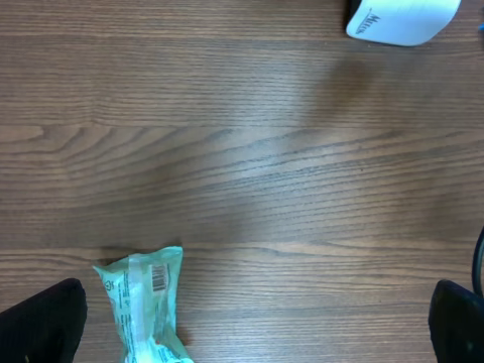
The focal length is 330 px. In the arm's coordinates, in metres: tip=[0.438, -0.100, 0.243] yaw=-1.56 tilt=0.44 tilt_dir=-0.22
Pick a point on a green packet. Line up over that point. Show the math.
Green packet: at (138, 277)
Going straight down, the gripper lands at: (227, 208)
Offset right in the image ≈ -0.084 m
Offset up in the image ≈ -0.063 m
Image right, in the arm's axes = (cos(yaw), sin(yaw)) = (cos(-1.56), sin(-1.56)) = (0.011, -1.000)
Image up, in the arm's axes = (-sin(yaw), cos(yaw)) = (1.000, 0.011)
Move = offset right * image right + offset up * image up = -0.084 * (0.011, -1.000) + (-0.063) * (1.000, 0.011) = (-0.064, 0.083) m
Goal = tip + move = (0.438, -0.100) + (-0.064, 0.083) = (0.374, -0.017) m
Length of the move = sqrt((-0.064)^2 + 0.083^2) = 0.105 m
Lined up before the move (within 0.02 m)? 0.105 >= 0.02, so no
